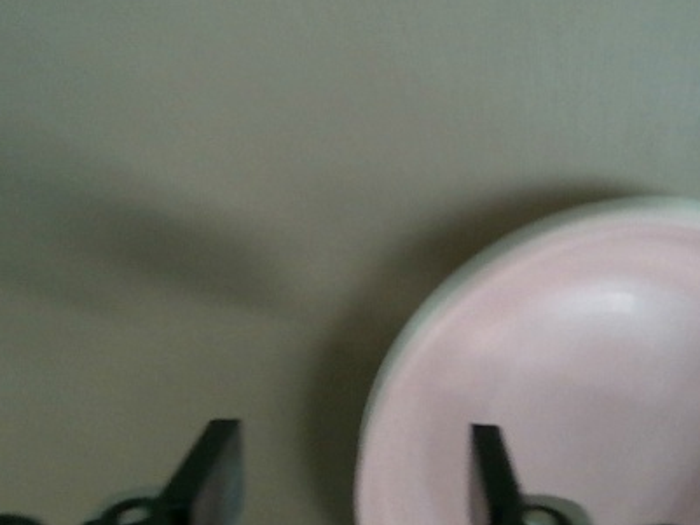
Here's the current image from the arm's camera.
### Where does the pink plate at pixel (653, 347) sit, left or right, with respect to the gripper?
right

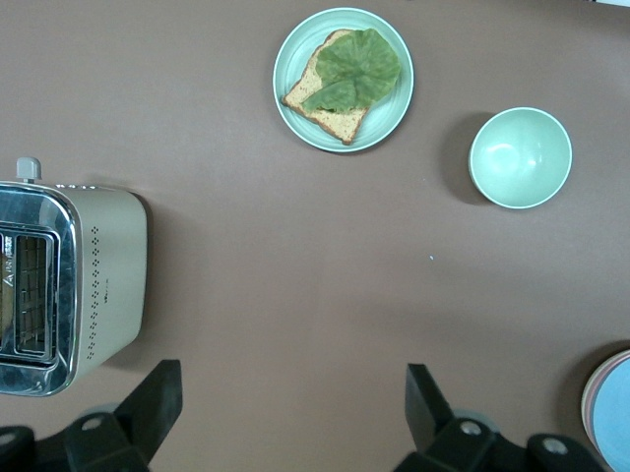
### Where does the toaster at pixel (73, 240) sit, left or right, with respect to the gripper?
left

